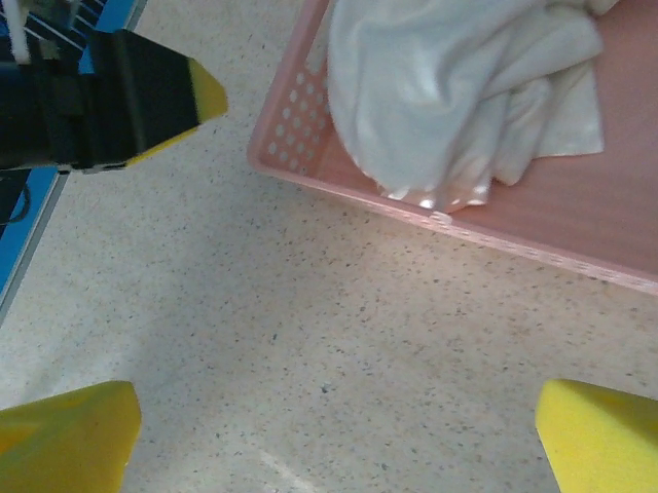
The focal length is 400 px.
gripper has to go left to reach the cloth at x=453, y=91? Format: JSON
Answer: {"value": false}
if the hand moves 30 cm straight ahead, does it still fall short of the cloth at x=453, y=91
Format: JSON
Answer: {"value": false}
